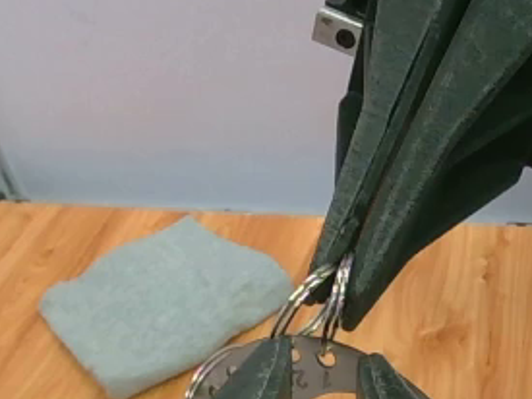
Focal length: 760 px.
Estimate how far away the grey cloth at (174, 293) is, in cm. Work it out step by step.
Real span ~ 18.7 cm
Endpoints: (75, 356), (248, 248)
Apparent span = sqrt((248 - 75)**2 + (356 - 248)**2) = 204 px
Distance from the camera = focal length * real span / apparent span = 760 * 18.7 / 204 = 69.7 cm
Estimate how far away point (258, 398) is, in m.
0.110
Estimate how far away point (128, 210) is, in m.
0.862
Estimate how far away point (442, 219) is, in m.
0.179
